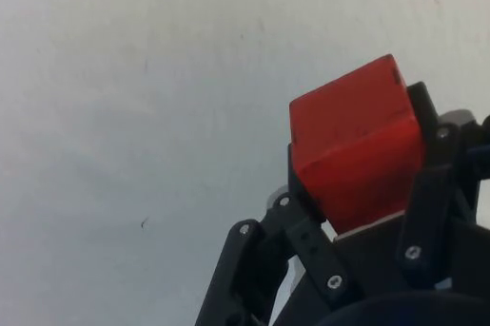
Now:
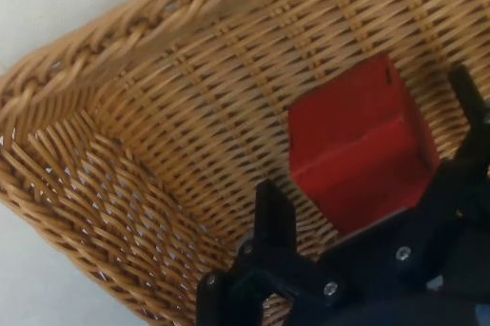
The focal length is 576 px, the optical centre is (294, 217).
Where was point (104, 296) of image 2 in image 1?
out of view
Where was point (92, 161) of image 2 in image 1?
out of view
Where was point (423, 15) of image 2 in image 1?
out of view
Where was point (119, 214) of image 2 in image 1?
out of view
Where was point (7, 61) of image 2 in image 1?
out of view
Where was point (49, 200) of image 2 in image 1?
out of view
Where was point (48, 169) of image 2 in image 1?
out of view
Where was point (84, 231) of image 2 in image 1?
out of view
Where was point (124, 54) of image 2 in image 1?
out of view
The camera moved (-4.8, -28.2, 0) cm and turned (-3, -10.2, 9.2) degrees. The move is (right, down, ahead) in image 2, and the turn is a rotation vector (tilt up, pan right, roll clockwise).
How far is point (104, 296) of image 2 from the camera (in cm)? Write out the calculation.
Match in image 1: out of view, so can't triangulate
Estimated depth ≈ 38.6 cm
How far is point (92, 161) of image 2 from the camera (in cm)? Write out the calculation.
Match in image 1: out of view, so can't triangulate
Estimated depth ≈ 27.4 cm
